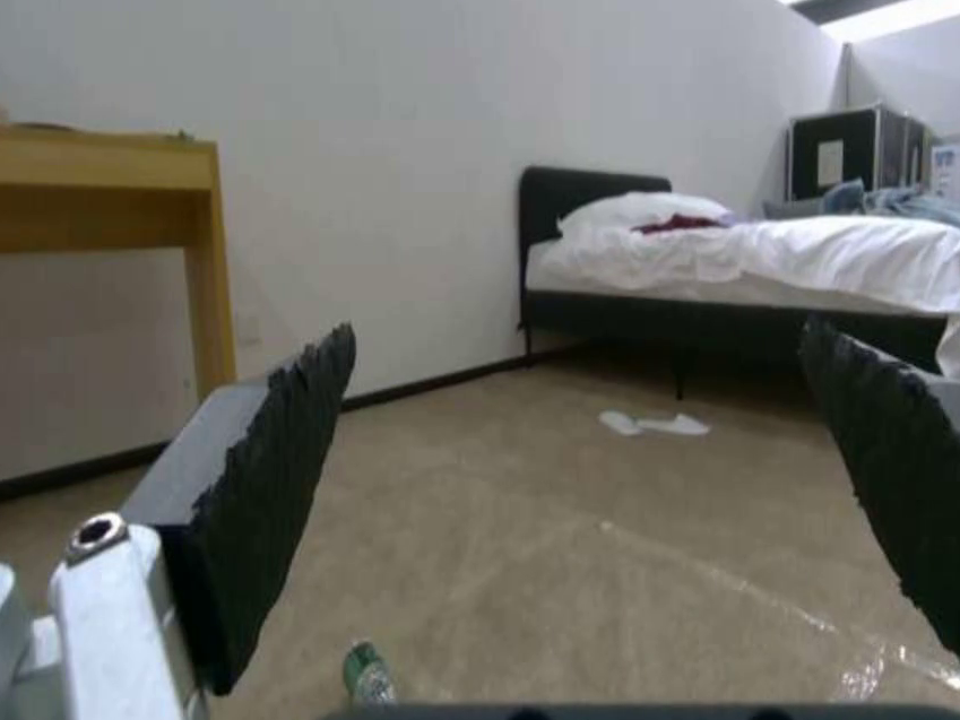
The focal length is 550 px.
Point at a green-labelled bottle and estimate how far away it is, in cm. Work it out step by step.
Location: (365, 674)
Opposite edges: (344, 682), (388, 668)
Apparent size = √((388 − 344)² + (682 − 668)²) = 46 px
True size ≈ 6.9 cm
Depth = focal length × true size / apparent size = 550 × 6.9 / 46 = 82.5 cm
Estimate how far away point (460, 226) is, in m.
2.735
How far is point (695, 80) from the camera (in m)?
4.025
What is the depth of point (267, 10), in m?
2.063
